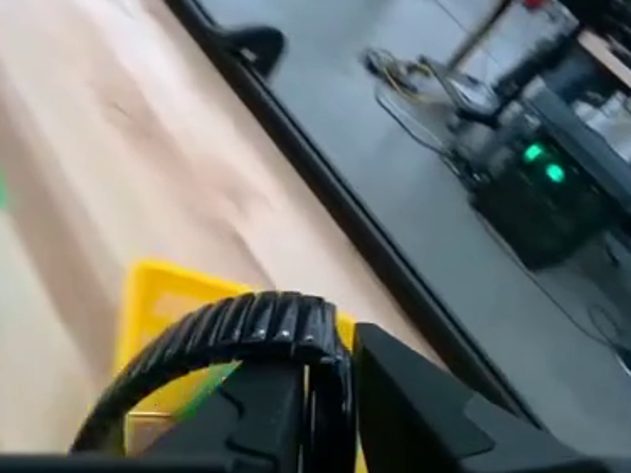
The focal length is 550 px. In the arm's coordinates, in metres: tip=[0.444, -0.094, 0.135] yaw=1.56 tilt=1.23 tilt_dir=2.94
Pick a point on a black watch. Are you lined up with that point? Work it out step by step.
Black watch: pixel (273, 325)
Where the gripper would land, going straight down: (329, 343)
Gap right in the image ≈ -0.017 m
Gap up in the image ≈ -0.007 m (as if seen from straight overhead; perspective puts the point's pixel above the landing spot)
Image right, in the arm's axes = (cos(yaw), sin(yaw)) = (cos(1.56), sin(1.56)) = (0.011, 1.000)
Image up, in the arm's axes = (-sin(yaw), cos(yaw)) = (-1.000, 0.011)
Move = gap right × image right + gap up × image up = -0.017 × (0.011, 1.000) + (-0.007) × (-1.000, 0.011) = (0.007, -0.017) m
New position = tip + move = (0.444, -0.094) + (0.007, -0.017) = (0.451, -0.111) m
Length of the move = √(0.007² + (-0.017)²) = 0.018 m
Lined up (within 0.02 m)? 0.018 < 0.02, so yes
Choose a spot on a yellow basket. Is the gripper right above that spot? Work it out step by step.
Yellow basket: pixel (169, 290)
Where the gripper would land, going straight down: (329, 343)
Gap right in the image ≈ -0.011 m
Gap up in the image ≈ 0.089 m
Image right, in the arm's axes = (cos(yaw), sin(yaw)) = (cos(1.56), sin(1.56)) = (0.011, 1.000)
Image up, in the arm's axes = (-sin(yaw), cos(yaw)) = (-1.000, 0.011)
Move = gap right × image right + gap up × image up = -0.011 × (0.011, 1.000) + 0.089 × (-1.000, 0.011) = (-0.089, -0.010) m
New position = tip + move = (0.444, -0.094) + (-0.089, -0.010) = (0.355, -0.104) m
Length of the move = √((-0.089)² + (-0.010)²) = 0.090 m
Lined up (within 0.02 m)? 0.090 ≥ 0.02, so no
